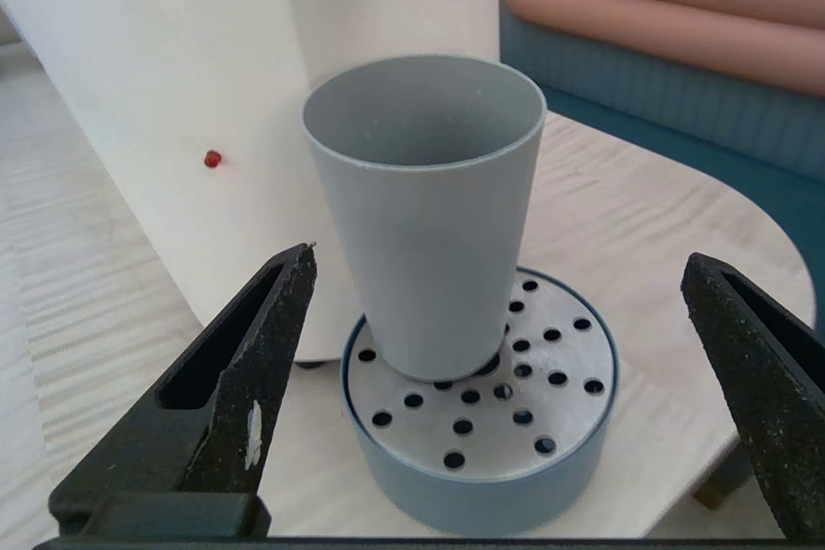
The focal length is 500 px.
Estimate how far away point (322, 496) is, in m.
0.23
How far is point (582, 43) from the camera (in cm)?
118.2
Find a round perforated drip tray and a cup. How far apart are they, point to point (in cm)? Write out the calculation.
Round perforated drip tray: at (482, 441), depth ≈ 19.6 cm
Cup: at (425, 123), depth ≈ 19.3 cm
Offset across the image ≈ 12.6 cm
Depth offset = 19.6 - 19.3 = 0.3 cm
Total distance = sqrt(offset across the image^2 + depth offset^2) = sqrt(12.6^2 + 0.3^2) = 12.6 cm
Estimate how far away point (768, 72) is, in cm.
88.0
